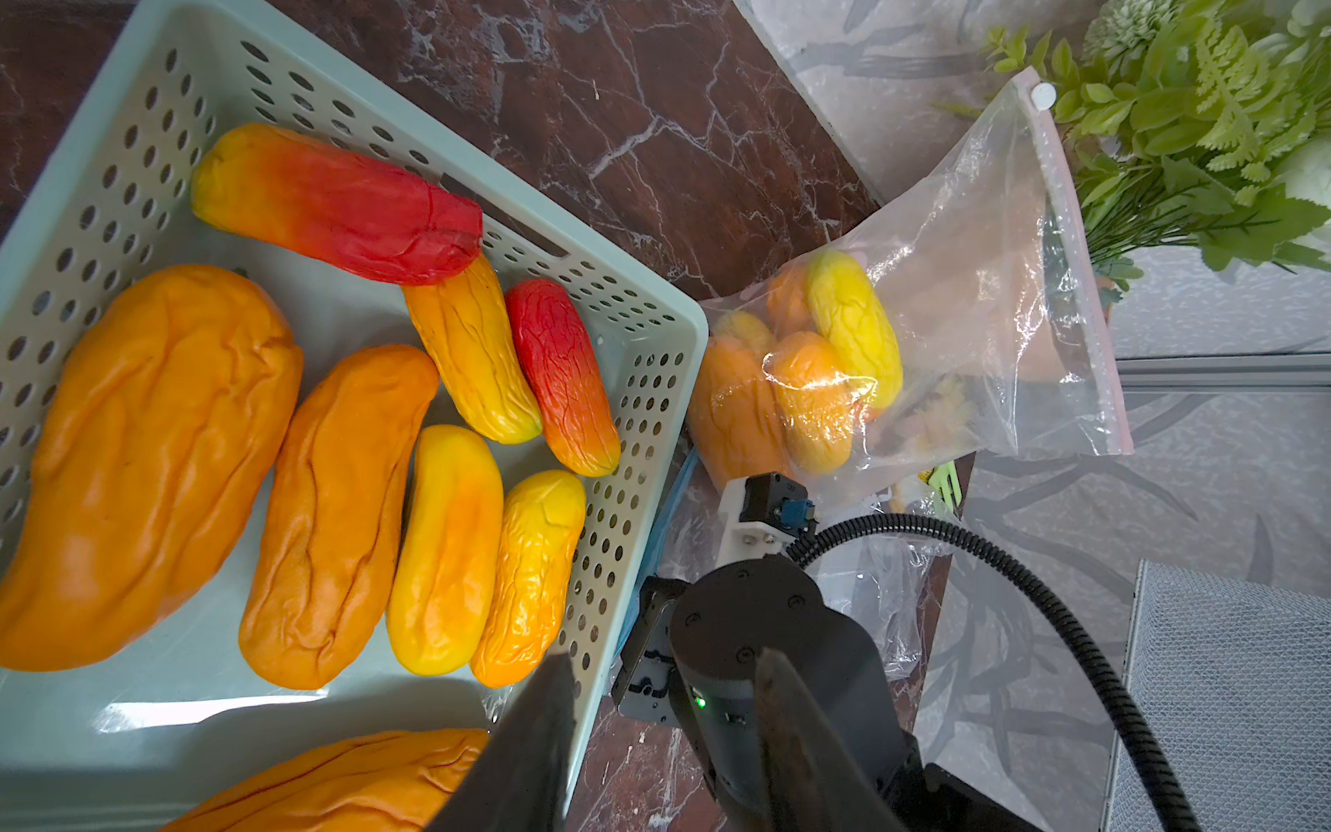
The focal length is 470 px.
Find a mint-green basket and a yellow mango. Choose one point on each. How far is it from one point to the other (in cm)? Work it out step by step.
Mint-green basket: at (132, 735), depth: about 20.9 cm
Yellow mango: at (848, 310), depth: about 32.1 cm
Difference across the image: about 41.8 cm
Depth difference = 32.1 - 20.9 = 11.2 cm
Distance = sqrt(difference across the image^2 + depth difference^2) = sqrt(41.8^2 + 11.2^2) = 43.3 cm
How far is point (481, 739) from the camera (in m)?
0.271
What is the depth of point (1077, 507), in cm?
66.5
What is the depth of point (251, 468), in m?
0.195
